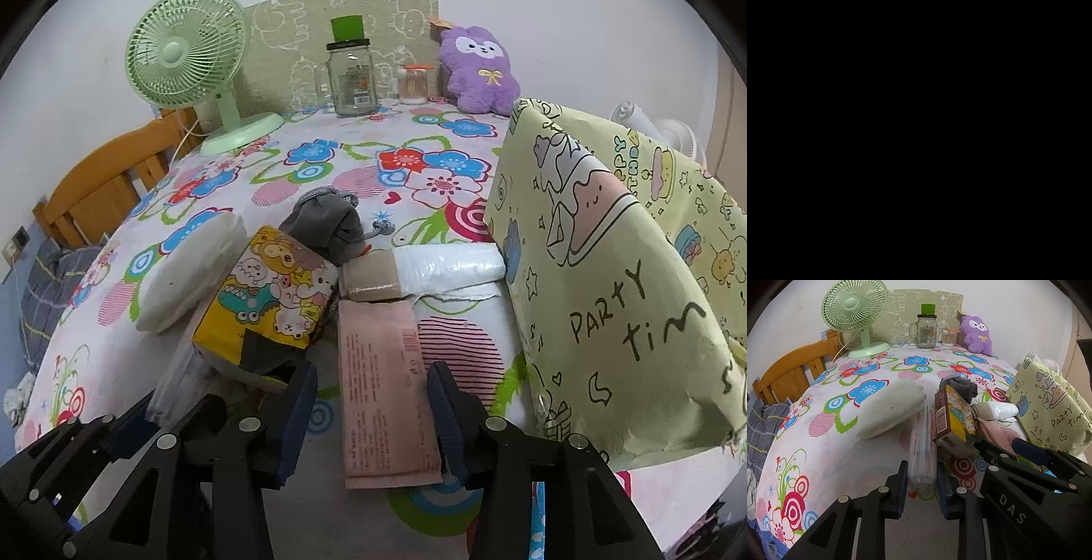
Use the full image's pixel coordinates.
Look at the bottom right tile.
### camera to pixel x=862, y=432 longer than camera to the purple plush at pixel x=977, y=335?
No.

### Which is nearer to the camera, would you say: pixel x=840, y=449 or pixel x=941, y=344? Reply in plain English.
pixel x=840, y=449

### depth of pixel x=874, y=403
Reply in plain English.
6 inches or so.

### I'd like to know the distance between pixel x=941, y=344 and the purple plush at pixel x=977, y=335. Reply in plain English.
Looks like 7 inches.

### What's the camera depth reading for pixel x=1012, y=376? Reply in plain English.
I'd say 12 inches.

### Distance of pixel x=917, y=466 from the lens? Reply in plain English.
Estimated at 4 inches.

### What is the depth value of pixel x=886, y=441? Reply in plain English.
Roughly 6 inches from the viewpoint.

